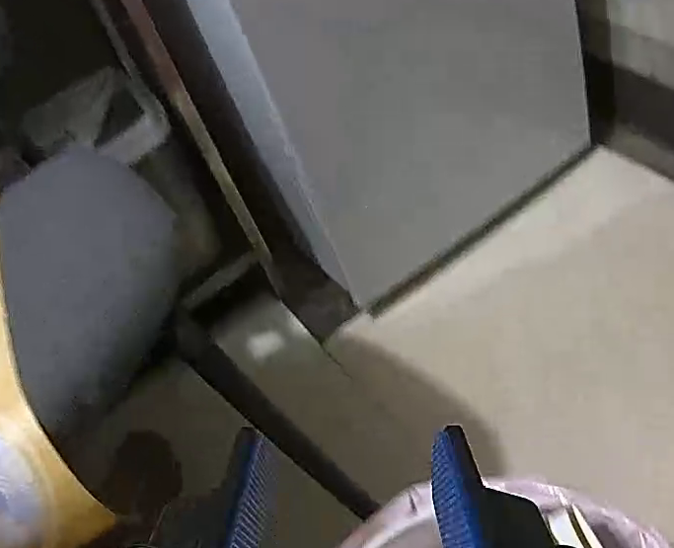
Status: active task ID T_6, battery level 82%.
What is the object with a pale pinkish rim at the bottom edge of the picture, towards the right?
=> It appears to be a waste bin with a pale pinkish liner.
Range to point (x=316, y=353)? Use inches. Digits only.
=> 35.0
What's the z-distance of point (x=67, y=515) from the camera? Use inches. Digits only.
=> 10.6
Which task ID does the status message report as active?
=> T_6
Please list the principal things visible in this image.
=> The image shows a grey panel, a rounded grey chair-like object, a yellow object, a pale floor, a lined bin and two gripper fingers with blue pads.
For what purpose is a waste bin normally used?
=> Holding discarded rubbish
